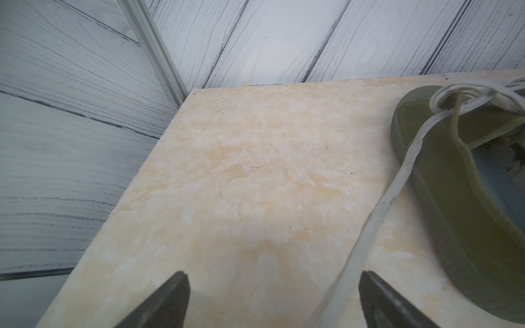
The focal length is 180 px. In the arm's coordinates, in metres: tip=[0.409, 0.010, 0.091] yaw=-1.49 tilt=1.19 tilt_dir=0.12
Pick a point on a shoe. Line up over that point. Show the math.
Shoe: at (467, 173)
Going straight down, the gripper lands at: (276, 302)
Error right in the picture ~ 0.157 m
Error up in the picture ~ 0.072 m
Picture right, in the arm's axes = (cos(yaw), sin(yaw)) = (cos(-1.49), sin(-1.49)) = (0.081, -0.997)
Picture up, in the arm's axes = (-sin(yaw), cos(yaw)) = (0.997, 0.081)
Move = error right * picture right + error up * picture up = 0.157 * (0.081, -0.997) + 0.072 * (0.997, 0.081) = (0.085, -0.151) m
Goal = tip + move = (0.409, 0.010) + (0.085, -0.151) = (0.494, -0.141) m
Distance to move = sqrt(0.085**2 + (-0.151)**2) = 0.173 m
Lined up to begin with (within 0.02 m)? 0.173 >= 0.02, so no
